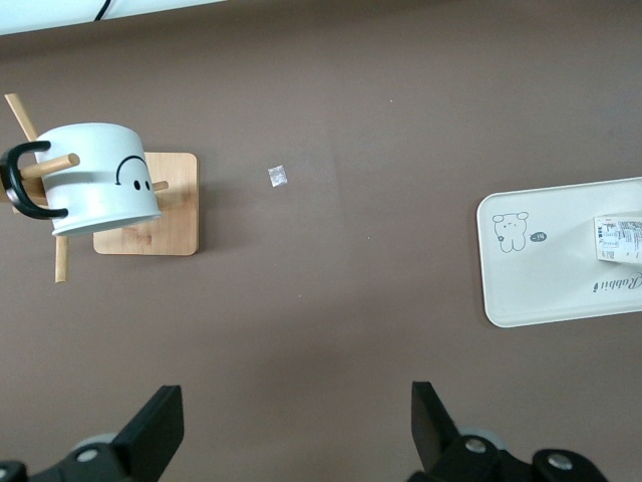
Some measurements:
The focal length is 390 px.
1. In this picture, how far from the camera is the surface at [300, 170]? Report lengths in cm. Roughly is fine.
approx. 62 centimeters
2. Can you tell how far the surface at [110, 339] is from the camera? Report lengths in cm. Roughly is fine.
approx. 62 centimeters
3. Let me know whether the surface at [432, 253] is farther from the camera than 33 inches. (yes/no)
no
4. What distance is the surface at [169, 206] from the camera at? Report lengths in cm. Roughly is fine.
approx. 61 centimeters
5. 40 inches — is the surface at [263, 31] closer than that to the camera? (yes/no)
yes
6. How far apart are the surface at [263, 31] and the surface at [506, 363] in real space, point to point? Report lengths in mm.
approx. 665 millimeters
